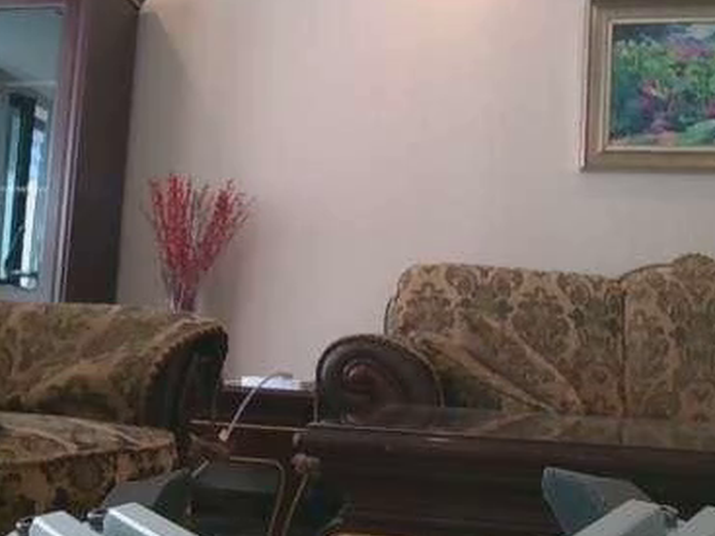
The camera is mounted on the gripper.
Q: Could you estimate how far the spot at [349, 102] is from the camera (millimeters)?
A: approximately 2991 mm
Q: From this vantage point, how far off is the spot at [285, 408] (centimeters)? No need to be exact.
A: approximately 202 cm
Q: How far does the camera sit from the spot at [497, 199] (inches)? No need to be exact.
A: approximately 112 in
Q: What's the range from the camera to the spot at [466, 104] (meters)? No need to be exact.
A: approximately 2.92 m
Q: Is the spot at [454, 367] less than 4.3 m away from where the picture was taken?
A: yes
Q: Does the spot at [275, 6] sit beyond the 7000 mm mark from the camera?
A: no
